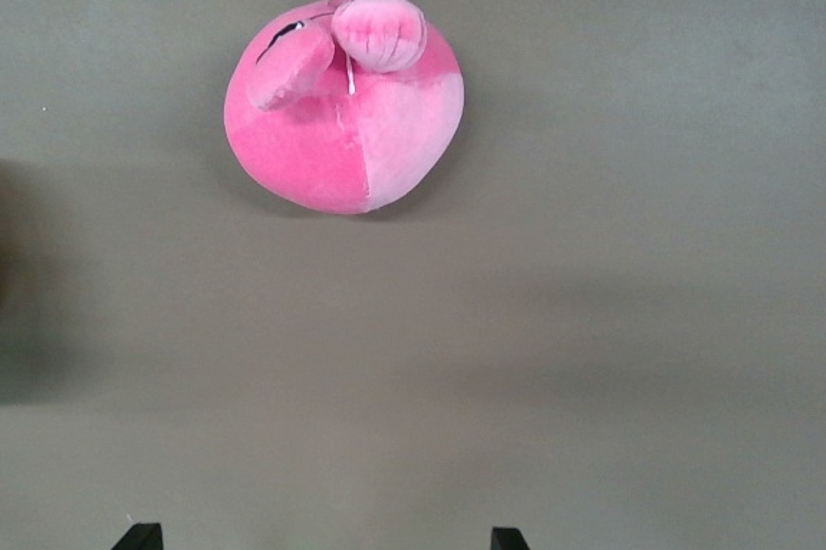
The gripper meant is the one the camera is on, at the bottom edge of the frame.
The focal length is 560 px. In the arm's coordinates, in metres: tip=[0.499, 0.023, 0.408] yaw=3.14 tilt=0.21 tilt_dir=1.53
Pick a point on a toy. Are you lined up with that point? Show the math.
Toy: pixel (342, 115)
Going straight down, the gripper lands at: (357, 263)
Error right in the picture ≈ -0.006 m
Error up in the picture ≈ 0.130 m
Picture right, in the arm's axes = (cos(yaw), sin(yaw)) = (cos(3.14), sin(3.14)) = (-1.000, 0.002)
Picture up, in the arm's axes = (-sin(yaw), cos(yaw)) = (-0.002, -1.000)
Move = error right · picture right + error up · picture up = -0.006 · (-1.000, 0.002) + 0.130 · (-0.002, -1.000) = (0.006, -0.130) m
Goal = tip + move = (0.499, 0.023) + (0.006, -0.130) = (0.505, -0.107) m
Length of the move = √(0.006² + (-0.130)²) = 0.130 m
Lined up (within 0.02 m)? 0.130 ≥ 0.02, so no
